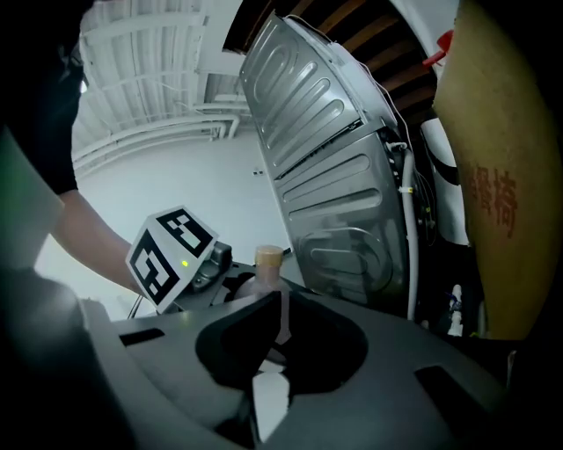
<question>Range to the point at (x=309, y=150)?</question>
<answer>414 millimeters</answer>
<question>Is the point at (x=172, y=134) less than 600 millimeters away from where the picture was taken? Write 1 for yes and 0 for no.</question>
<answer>0</answer>
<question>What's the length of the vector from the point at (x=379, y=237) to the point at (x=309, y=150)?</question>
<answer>351 millimeters</answer>
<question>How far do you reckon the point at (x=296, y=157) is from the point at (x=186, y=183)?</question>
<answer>1886 millimeters</answer>
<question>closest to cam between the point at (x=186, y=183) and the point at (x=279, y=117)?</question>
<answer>The point at (x=279, y=117)</answer>
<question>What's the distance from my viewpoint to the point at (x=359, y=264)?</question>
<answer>390 millimeters</answer>
